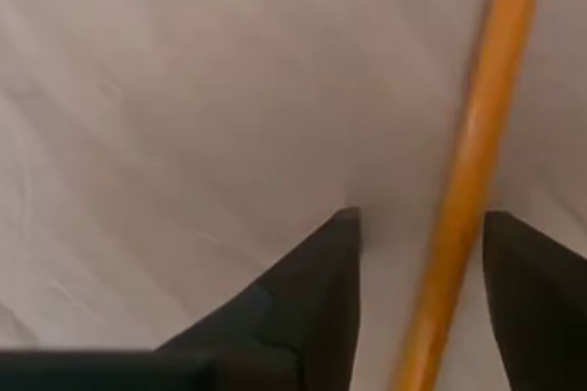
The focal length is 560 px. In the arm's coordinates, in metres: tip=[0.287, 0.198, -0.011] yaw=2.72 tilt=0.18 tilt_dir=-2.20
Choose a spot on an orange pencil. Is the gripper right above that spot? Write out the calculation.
Orange pencil: at (484, 131)
Spot straight below the gripper: (423, 234)
Offset right in the image ~ 0.011 m
Offset up in the image ~ 0.020 m
Image right, in the arm's axes = (cos(yaw), sin(yaw)) = (cos(2.72), sin(2.72)) = (-0.912, 0.409)
Image up, in the arm's axes = (-sin(yaw), cos(yaw)) = (-0.409, -0.912)
Move = offset right * image right + offset up * image up = 0.011 * (-0.912, 0.409) + 0.020 * (-0.409, -0.912) = (-0.018, -0.014) m
Target = tip + move = (0.287, 0.198) + (-0.018, -0.014) = (0.269, 0.184) m
Length of the move = sqrt((-0.018)**2 + (-0.014)**2) = 0.023 m
Lined up (within 0.02 m)? 0.023 >= 0.02, so no
